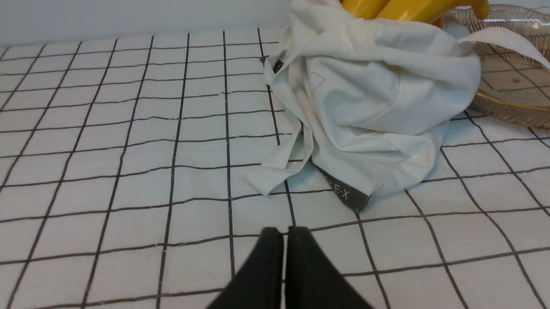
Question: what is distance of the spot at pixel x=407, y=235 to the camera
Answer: 281 mm

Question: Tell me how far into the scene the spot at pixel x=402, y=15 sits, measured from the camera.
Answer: 318 mm

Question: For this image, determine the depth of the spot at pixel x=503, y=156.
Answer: 342 mm

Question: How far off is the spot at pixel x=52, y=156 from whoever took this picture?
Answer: 346 mm

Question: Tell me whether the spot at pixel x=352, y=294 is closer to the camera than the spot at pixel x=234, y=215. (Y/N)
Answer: Y

